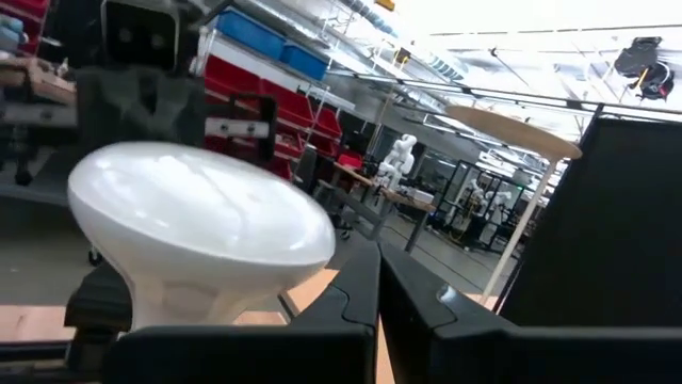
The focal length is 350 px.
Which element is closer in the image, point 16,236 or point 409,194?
point 16,236

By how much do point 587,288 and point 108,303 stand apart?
1255 mm

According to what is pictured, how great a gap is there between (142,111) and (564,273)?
4.304ft

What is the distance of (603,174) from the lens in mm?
1129

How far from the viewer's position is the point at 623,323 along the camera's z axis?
96.3 centimetres

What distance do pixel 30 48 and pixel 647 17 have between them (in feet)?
16.987

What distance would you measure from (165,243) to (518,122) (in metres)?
0.889

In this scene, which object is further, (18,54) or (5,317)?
(18,54)

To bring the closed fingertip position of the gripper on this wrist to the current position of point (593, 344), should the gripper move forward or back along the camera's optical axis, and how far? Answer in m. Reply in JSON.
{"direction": "back", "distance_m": 0.075}

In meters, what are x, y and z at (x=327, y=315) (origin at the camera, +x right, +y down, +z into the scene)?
(-0.003, 0.021, 0.060)

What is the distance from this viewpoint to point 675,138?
1012 millimetres

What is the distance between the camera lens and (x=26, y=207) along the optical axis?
7.746 feet

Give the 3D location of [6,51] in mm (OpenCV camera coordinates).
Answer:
(-2322, -980, 2342)

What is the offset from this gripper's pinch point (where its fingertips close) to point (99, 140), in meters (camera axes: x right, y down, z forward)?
(-0.152, -0.050, 0.087)

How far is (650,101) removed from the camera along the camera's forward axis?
3264 millimetres

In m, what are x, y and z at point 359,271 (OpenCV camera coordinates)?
(0.004, 0.018, 0.081)

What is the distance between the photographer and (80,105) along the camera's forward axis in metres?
0.193

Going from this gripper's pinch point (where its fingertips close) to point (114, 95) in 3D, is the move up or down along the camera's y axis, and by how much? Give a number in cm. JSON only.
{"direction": "up", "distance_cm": 7.5}

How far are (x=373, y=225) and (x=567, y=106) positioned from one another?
241.2 cm

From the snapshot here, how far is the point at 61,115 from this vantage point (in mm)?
202

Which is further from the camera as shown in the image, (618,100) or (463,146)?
(463,146)

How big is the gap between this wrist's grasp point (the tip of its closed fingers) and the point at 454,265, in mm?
5618

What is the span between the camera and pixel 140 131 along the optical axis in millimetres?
182

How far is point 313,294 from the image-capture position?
998mm

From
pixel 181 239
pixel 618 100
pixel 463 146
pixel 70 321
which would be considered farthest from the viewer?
pixel 463 146

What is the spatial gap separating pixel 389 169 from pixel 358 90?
245.7cm

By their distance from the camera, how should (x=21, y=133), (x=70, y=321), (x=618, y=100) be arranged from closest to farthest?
(x=21, y=133) < (x=70, y=321) < (x=618, y=100)
